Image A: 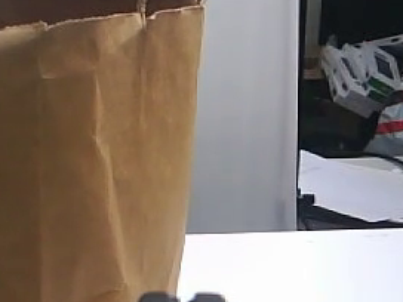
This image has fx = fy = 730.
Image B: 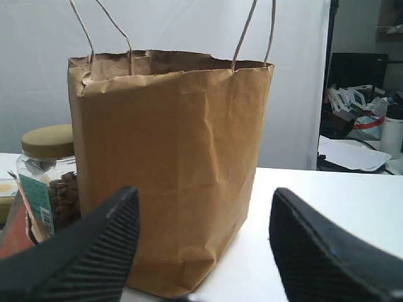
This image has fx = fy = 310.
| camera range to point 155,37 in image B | 0.901 meters. |
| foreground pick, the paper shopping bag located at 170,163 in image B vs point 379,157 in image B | The paper shopping bag located at 170,163 in image B. |
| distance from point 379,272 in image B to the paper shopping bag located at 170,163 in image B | 0.243 meters. |
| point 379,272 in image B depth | 0.062 meters. |
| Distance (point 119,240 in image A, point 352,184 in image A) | 0.927 meters. |
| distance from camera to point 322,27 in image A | 3.682 meters. |
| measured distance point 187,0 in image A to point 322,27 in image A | 3.367 meters. |
